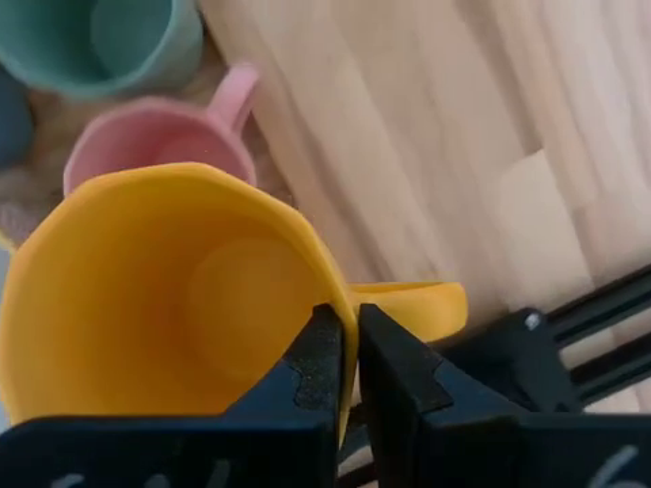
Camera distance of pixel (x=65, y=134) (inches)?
11.3
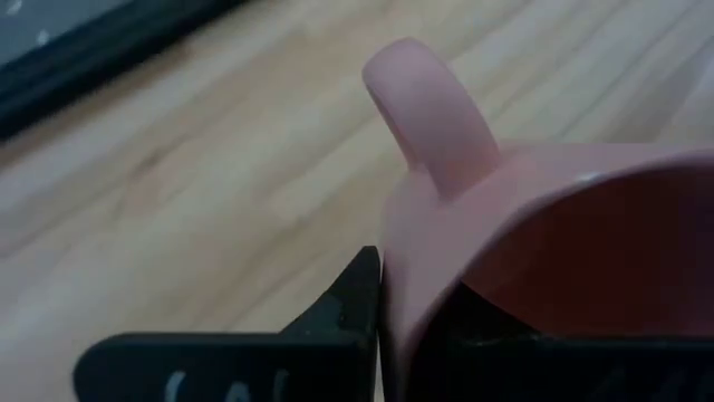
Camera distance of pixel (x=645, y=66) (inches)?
11.1
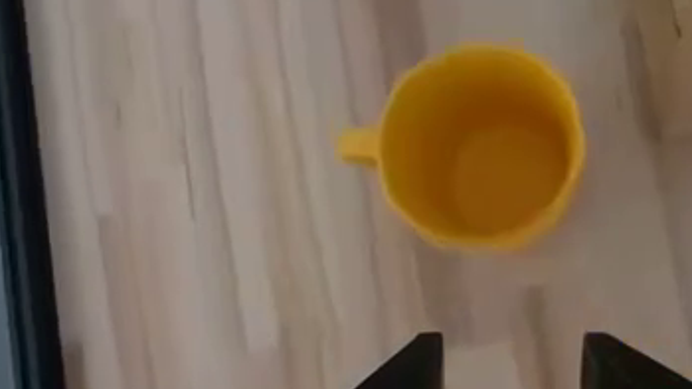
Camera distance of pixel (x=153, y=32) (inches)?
18.3
